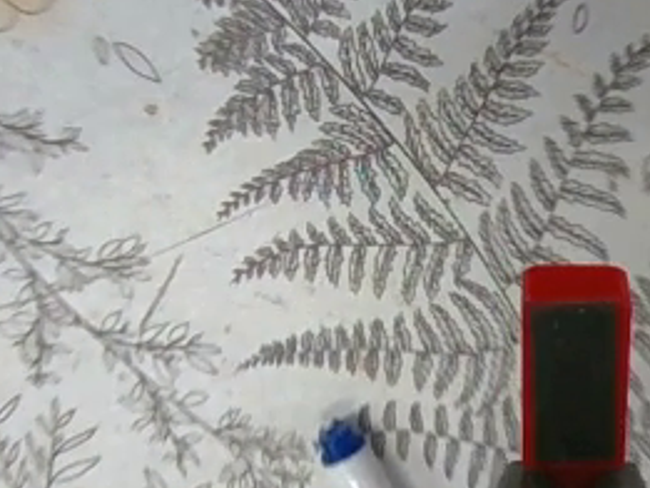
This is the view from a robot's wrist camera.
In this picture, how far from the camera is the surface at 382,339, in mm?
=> 219
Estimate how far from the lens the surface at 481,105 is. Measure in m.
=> 0.208
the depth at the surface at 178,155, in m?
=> 0.214
